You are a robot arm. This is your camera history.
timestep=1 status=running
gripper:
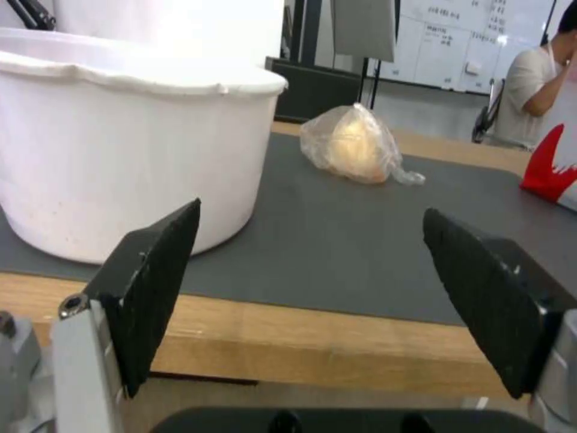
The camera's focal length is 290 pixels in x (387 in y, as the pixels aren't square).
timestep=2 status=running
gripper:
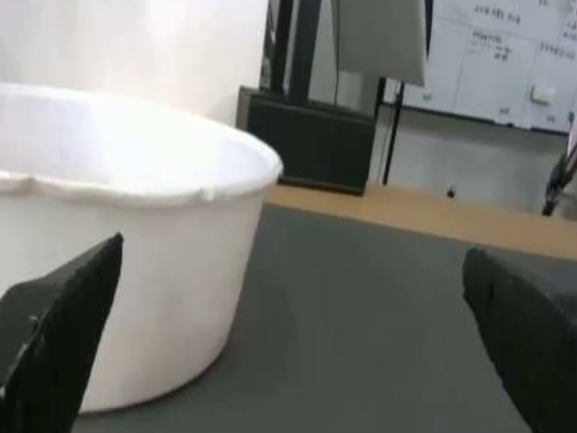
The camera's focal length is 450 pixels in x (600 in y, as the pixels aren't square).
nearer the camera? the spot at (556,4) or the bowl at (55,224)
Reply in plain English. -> The closer one is the bowl at (55,224).
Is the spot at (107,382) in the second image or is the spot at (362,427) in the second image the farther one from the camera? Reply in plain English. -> The more distant is the spot at (362,427) in the second image.
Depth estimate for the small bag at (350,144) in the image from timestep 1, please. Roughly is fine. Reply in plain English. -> It's 38 cm away.
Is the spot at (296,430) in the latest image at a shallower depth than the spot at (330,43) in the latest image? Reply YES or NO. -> YES.
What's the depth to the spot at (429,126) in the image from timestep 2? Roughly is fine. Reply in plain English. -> Depth: 308 cm.
